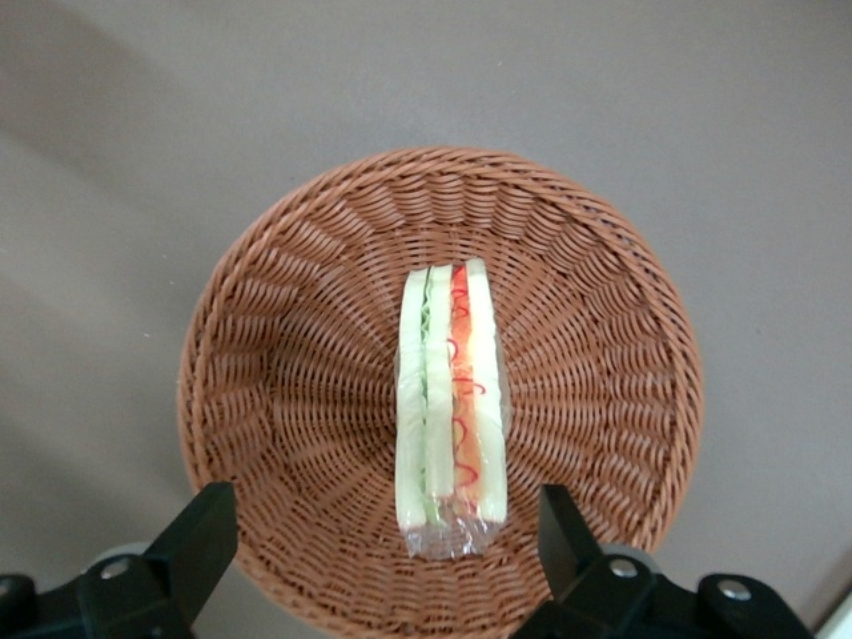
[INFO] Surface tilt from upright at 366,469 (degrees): 84 degrees
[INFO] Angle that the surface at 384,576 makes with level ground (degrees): 51 degrees
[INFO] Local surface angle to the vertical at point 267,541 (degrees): 35 degrees
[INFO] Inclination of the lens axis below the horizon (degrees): 85 degrees
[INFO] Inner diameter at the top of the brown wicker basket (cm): 27 centimetres
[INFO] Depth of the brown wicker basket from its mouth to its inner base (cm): 5 centimetres
